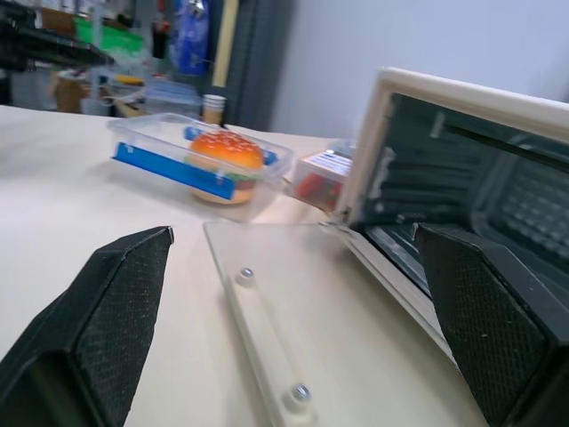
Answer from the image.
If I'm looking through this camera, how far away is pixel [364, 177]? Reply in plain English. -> From the viewpoint of this photo, pixel [364, 177] is 33.7 centimetres away.
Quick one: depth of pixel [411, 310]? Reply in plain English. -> The distance between the lens and pixel [411, 310] is 26.7 centimetres.
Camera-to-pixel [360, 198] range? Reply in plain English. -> The camera is separated from pixel [360, 198] by 34.6 centimetres.
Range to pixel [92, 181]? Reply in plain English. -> Pixel [92, 181] appears at a camera distance of 42.2 centimetres.
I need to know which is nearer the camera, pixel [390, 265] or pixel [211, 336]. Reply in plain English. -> Comparing how far pixel [390, 265] and pixel [211, 336] are from the camera, the nearer is pixel [211, 336].
